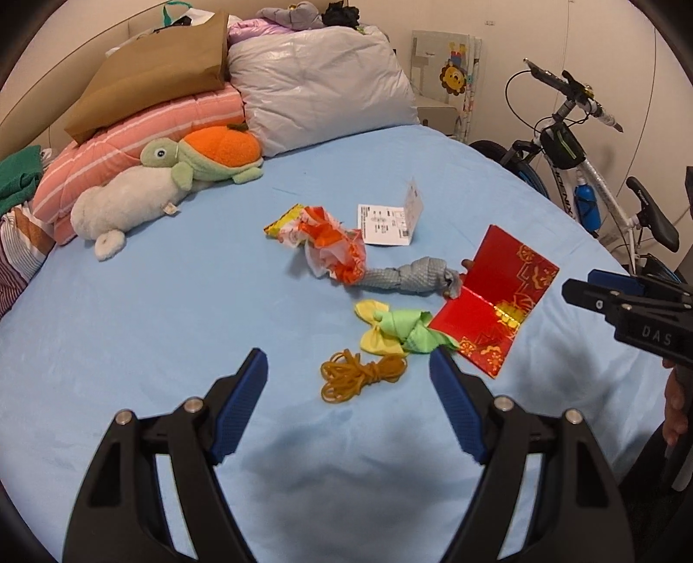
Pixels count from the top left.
Can you tell how far the surface at (x=437, y=194) is from the camera (cm)?

41.8

At which pixel can you see a yellow-green cloth, and how far away, in cm?

(x=398, y=331), 23.1 centimetres

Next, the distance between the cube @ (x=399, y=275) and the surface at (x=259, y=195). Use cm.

Not in this picture.

Depth reading at the bed @ (x=130, y=312) (cm)?

26.2

What is the distance between the camera and the red envelope (cm)?

26.3

